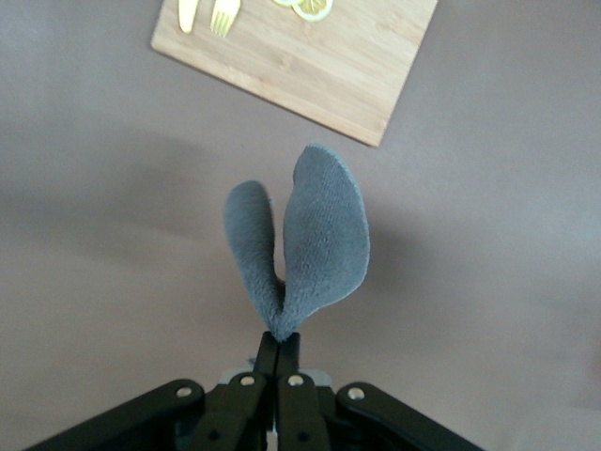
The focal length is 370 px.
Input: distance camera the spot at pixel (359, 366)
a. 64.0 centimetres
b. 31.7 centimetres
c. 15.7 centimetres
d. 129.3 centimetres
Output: a
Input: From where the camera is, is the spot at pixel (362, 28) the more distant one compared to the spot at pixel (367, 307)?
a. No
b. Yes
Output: a
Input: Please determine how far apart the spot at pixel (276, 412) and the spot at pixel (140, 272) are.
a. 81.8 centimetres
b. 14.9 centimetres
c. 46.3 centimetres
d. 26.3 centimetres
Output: c
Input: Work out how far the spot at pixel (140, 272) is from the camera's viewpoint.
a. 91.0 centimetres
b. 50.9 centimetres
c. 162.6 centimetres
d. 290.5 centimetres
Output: b
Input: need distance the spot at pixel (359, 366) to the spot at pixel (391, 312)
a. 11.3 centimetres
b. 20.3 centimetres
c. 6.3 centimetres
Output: a
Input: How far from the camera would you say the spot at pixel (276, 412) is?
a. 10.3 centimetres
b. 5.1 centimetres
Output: a
